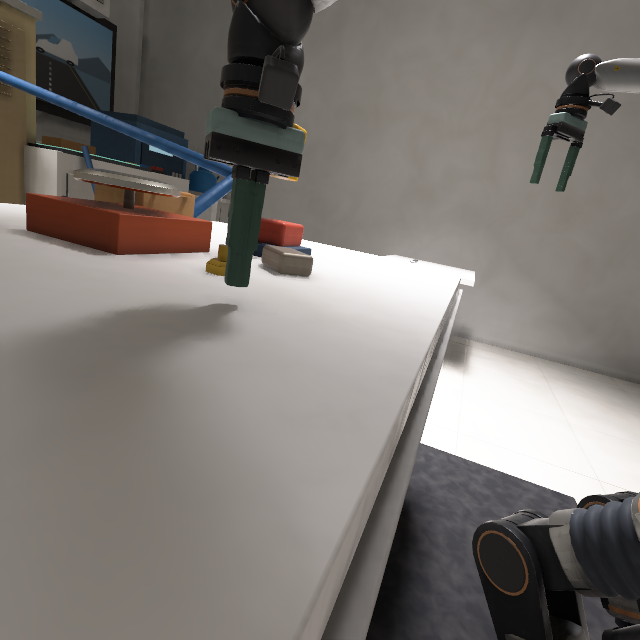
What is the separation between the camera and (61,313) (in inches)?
11.02

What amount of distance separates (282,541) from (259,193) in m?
0.303

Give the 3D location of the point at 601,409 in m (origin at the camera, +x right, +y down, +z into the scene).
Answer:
(1.844, 0.586, 2.561)

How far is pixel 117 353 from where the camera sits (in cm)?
23.3

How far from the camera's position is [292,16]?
308 millimetres

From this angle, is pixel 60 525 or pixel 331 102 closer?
pixel 60 525

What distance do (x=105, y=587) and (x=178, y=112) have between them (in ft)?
17.233

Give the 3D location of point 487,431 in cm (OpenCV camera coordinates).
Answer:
(83.9, 55.8, 195.8)

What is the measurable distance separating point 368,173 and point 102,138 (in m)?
2.460

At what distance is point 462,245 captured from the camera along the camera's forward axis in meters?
3.631

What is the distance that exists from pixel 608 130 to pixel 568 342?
173.8 cm

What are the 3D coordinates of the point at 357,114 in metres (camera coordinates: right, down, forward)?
(0.361, -1.979, 3.765)

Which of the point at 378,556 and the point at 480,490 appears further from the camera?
the point at 480,490

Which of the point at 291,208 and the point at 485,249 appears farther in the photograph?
the point at 291,208

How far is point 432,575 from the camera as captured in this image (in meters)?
1.046

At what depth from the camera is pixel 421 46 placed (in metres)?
3.465

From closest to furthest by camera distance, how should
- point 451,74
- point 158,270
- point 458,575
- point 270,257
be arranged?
1. point 158,270
2. point 270,257
3. point 458,575
4. point 451,74

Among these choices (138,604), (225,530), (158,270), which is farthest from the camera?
(158,270)

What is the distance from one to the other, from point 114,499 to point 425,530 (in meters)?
1.284

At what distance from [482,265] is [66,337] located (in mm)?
3777

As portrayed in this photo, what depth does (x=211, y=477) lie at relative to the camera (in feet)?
0.478

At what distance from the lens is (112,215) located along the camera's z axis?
1.684 ft

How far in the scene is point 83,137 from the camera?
13.612 feet
